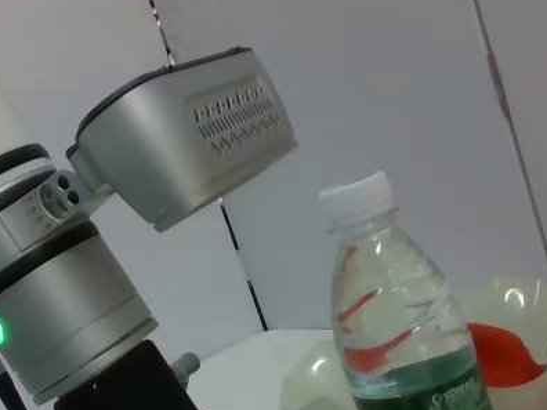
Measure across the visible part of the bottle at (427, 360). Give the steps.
Actual size ~ 5.7 cm
Endpoints: (349, 386), (473, 346)
Apparent size = sqrt((473 - 349)**2 + (386 - 346)**2) = 130 px
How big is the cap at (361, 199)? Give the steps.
Actual size ~ 2.7 cm
Endpoints: (329, 210), (390, 190)
Apparent size = sqrt((390 - 329)**2 + (210 - 190)**2) = 64 px
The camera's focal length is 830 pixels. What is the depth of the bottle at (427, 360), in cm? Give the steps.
Depth = focal length * actual size / apparent size = 830 * 5.7 / 130 = 36.4 cm
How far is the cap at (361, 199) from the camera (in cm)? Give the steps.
Depth = focal length * actual size / apparent size = 830 * 2.7 / 64 = 35.0 cm
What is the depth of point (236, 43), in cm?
82.1
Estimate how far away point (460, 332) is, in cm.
37.5
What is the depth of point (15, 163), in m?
0.305
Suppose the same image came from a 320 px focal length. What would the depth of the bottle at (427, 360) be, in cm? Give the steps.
Depth = focal length * actual size / apparent size = 320 * 5.7 / 130 = 14.0 cm
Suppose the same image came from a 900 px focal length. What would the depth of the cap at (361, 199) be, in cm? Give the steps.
Depth = focal length * actual size / apparent size = 900 * 2.7 / 64 = 38.0 cm
